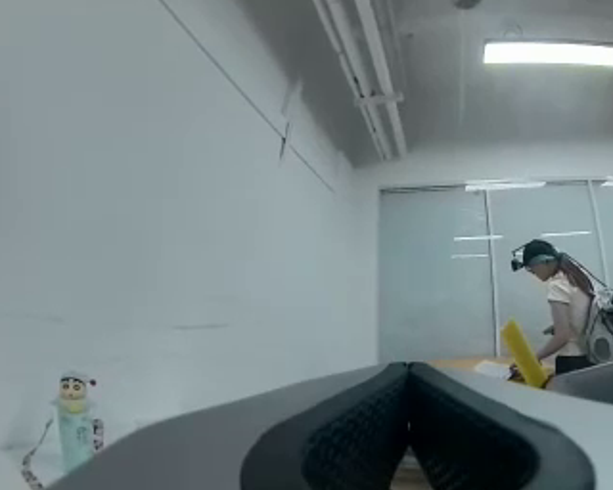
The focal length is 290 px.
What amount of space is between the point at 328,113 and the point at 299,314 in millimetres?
1595

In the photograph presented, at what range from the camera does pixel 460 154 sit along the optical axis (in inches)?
94.39

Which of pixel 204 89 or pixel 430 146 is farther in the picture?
pixel 430 146

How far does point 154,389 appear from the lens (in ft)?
3.095

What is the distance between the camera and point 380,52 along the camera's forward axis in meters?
1.528

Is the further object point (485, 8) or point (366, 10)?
point (485, 8)

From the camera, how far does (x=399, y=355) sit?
2287 mm

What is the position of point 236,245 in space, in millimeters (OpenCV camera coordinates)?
(-317, 5, 1367)

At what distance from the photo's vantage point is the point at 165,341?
1013 mm

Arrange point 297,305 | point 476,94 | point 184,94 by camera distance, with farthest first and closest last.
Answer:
point 476,94 → point 297,305 → point 184,94

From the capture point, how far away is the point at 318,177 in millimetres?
2143

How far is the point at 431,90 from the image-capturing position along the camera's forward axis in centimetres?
266.5

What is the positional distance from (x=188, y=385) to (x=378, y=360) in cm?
171.0

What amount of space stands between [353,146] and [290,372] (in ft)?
7.210

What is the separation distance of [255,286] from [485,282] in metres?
1.822

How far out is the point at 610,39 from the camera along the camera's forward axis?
50.22 inches

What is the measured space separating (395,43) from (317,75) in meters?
0.668

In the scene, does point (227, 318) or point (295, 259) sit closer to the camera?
point (227, 318)

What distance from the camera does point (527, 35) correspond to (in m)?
1.684

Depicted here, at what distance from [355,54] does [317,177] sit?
34.77 inches

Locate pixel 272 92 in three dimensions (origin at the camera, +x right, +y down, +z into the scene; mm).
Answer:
(-230, -865, 1600)

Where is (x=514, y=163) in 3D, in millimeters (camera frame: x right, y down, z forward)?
(1885, -771, 2141)

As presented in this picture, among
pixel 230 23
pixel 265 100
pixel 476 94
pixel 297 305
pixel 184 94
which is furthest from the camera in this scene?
pixel 476 94
